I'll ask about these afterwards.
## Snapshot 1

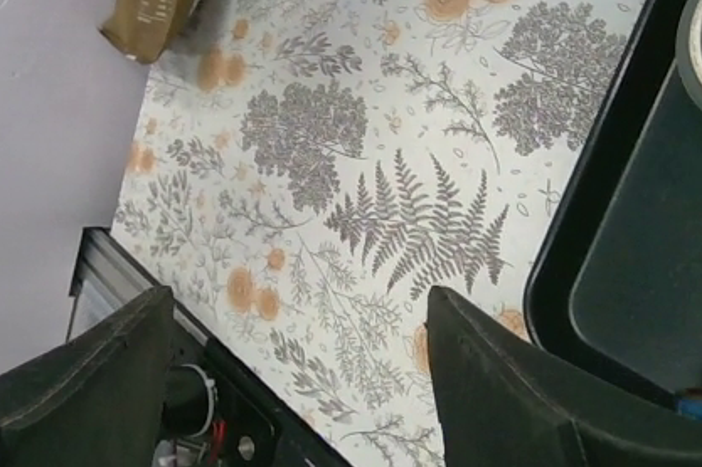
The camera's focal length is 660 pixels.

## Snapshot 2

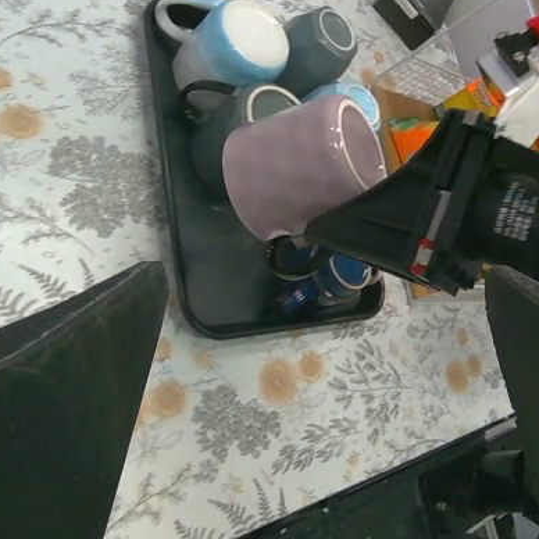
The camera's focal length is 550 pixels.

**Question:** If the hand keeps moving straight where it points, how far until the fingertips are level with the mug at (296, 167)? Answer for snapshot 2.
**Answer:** 15.6 cm.

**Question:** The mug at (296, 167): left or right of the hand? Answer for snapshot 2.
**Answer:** Left.

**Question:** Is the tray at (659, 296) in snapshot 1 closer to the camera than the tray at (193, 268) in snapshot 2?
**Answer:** Yep.

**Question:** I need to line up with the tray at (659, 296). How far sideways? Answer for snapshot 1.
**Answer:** Right by 18.0 cm.

